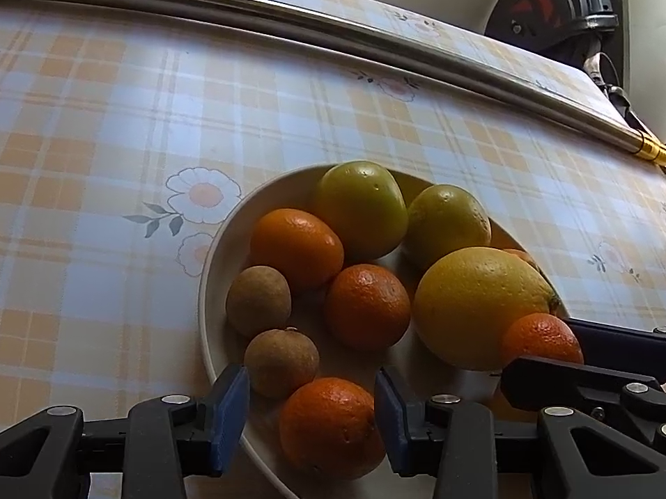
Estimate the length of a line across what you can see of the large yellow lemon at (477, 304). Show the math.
Physical span ≈ 5.5 cm
Opposite edges: (431, 351), (522, 261)
Span in the image = √((522 - 431)² + (351 - 261)²) = 128 px
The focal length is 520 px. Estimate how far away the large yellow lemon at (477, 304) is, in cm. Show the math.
Depth = focal length · physical span / span in the image = 520 · 5.5 / 128 = 22.3 cm
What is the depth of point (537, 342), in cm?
17.2
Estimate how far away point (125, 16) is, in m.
0.334
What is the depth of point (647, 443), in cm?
10.5
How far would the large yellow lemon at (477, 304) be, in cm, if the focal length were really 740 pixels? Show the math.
Depth = focal length · physical span / span in the image = 740 · 5.5 / 128 = 31.8 cm
